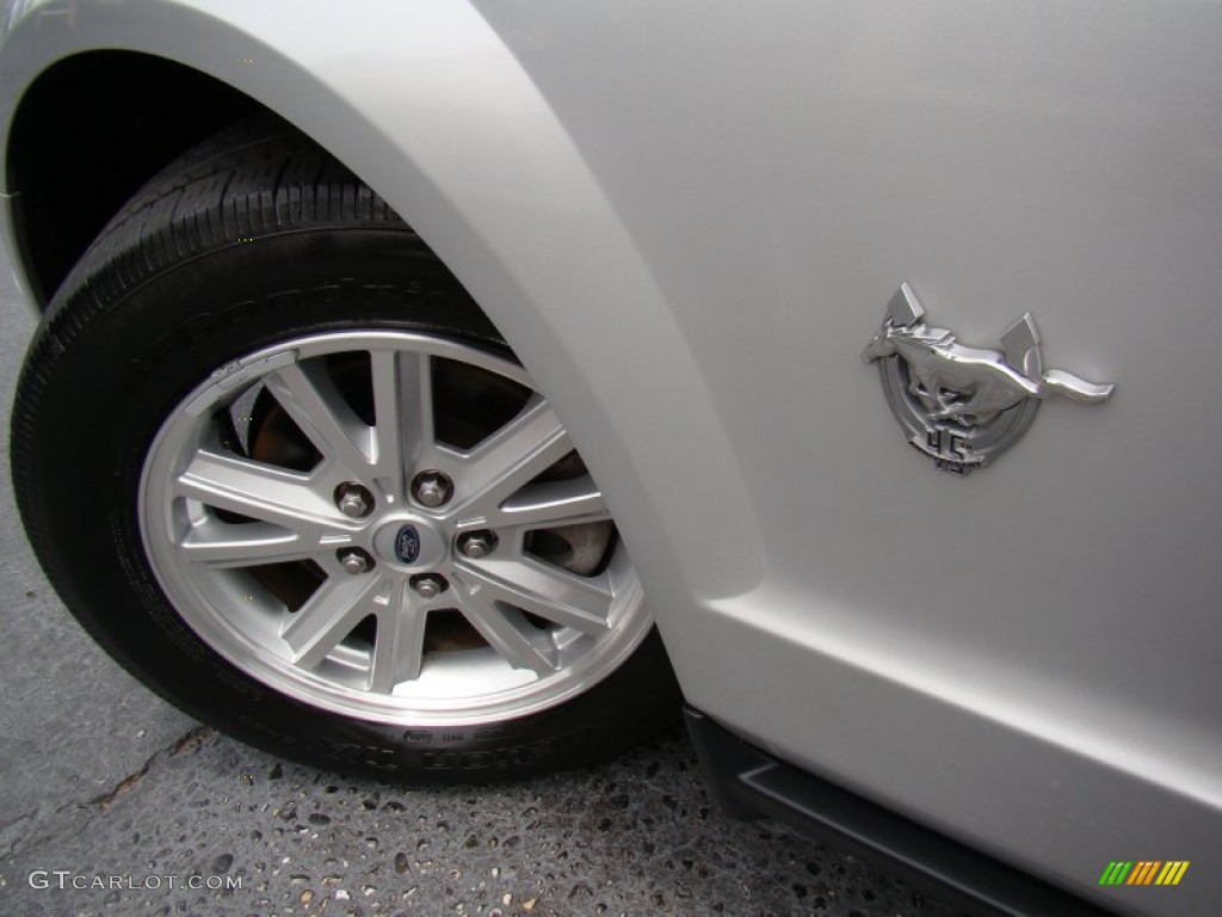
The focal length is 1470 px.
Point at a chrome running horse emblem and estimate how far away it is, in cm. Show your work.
Position in the image: (964, 385)
Edge pixels: (862, 357), (1106, 399)
Size in the image = √((1106 − 862)² + (399 − 357)²) = 248 px
Physical size ≈ 16.4 cm
Depth = focal length × physical size / size in the image = 1470 × 16.4 / 248 = 97.2 cm
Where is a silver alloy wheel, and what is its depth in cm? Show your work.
Position in the image: (399, 541)
Edge pixels: (153, 445), (648, 628)
Size in the image = √((648 − 153)² + (628 − 445)²) = 528 px
Physical size ≈ 47.5 cm
Depth = focal length × physical size / size in the image = 1470 × 47.5 / 528 = 132.2 cm
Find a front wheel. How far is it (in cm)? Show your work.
Position in the image: (326, 482)
Edge pixels: (97, 244), (586, 762)
Size in the image = √((586 − 97)² + (762 − 244)²) = 712 px
Physical size ≈ 63.2 cm
Depth = focal length × physical size / size in the image = 1470 × 63.2 / 712 = 130.5 cm
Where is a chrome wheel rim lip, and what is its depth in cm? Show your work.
Position in the image: (332, 531)
Edge pixels: (148, 459), (628, 657)
Size in the image = √((628 − 148)² + (657 − 459)²) = 519 px
Physical size ≈ 47.1 cm
Depth = focal length × physical size / size in the image = 1470 × 47.1 / 519 = 133.4 cm
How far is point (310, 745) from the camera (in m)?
1.444
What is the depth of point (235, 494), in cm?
129.9
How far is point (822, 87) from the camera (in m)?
0.944
